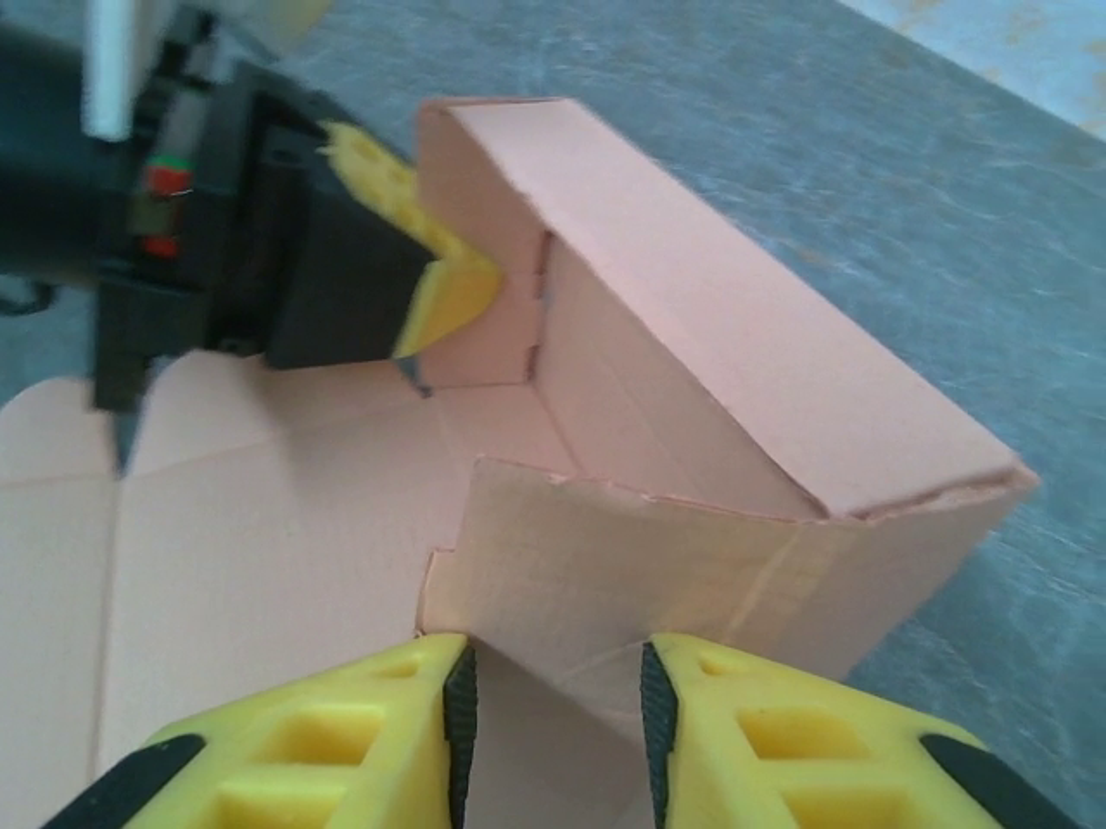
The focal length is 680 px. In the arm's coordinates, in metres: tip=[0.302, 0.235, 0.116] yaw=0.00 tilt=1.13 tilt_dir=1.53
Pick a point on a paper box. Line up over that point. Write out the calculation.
Paper box: pixel (835, 493)
Going straight down, the gripper lands at: (562, 662)
Gap right in the image ~ 0.040 m
Gap up in the image ~ 0.022 m
Image right, in the arm's axes = (cos(yaw), sin(yaw)) = (cos(0.00), sin(0.00)) = (1.000, 0.000)
Image up, in the arm's axes = (-sin(yaw), cos(yaw)) = (0.000, 1.000)
Move = gap right * image right + gap up * image up = 0.040 * (1.000, 0.000) + 0.022 * (0.000, 1.000) = (0.040, 0.022) m
New position = tip + move = (0.302, 0.235) + (0.040, 0.022) = (0.342, 0.257) m
Distance to move = sqrt(0.040**2 + 0.022**2) = 0.046 m
Already lined up (within 0.02 m)? 0.046 >= 0.02, so no
